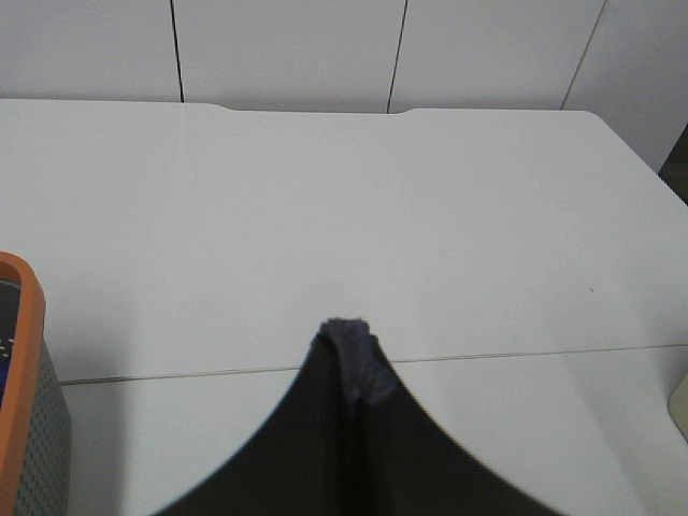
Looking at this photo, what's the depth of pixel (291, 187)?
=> around 85.1 cm
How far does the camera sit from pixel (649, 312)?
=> around 71.0 cm
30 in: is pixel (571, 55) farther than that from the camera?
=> yes
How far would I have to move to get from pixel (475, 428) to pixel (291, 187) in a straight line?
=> around 46.0 cm
